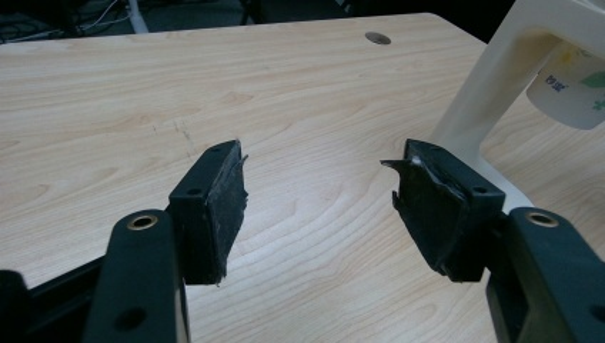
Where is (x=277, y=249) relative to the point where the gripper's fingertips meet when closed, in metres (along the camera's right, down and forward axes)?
(-0.025, 0.067, 0.140)

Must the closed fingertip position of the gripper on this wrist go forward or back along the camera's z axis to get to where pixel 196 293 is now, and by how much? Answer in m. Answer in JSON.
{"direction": "forward", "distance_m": 0.107}

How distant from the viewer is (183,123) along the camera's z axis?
0.33 m

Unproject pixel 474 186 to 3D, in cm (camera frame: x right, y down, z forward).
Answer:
(4.3, 0.4, 7.6)

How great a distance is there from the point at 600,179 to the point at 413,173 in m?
0.45

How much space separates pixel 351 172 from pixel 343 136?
5.5cm

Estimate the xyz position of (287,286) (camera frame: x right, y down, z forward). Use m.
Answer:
(-0.011, 0.085, 0.229)

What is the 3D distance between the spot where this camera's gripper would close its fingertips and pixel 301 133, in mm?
244

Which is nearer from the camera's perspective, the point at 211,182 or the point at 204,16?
the point at 211,182

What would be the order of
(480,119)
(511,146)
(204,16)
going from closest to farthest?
1. (480,119)
2. (511,146)
3. (204,16)

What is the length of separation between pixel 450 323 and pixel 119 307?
0.25 metres

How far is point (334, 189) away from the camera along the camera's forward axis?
0.30m

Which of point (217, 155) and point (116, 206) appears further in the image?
point (116, 206)

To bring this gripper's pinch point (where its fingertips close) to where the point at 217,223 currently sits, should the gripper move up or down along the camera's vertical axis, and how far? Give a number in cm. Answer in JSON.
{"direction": "down", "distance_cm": 1.9}

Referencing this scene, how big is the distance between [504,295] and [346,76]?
0.41m

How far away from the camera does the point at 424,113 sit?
0.42 m

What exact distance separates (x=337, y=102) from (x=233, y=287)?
267mm

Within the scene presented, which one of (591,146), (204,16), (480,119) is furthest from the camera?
(204,16)

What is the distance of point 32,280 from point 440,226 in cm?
25.2

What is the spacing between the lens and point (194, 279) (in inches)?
3.35

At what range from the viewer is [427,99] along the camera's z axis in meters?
0.45

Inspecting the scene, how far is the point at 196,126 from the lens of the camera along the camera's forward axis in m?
0.33

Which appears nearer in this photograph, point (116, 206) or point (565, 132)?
point (116, 206)

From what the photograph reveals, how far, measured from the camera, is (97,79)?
0.35 meters

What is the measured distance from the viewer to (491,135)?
416 millimetres

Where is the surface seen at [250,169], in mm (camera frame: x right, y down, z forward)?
(-50, -2, 300)

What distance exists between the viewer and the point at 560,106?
0.22m
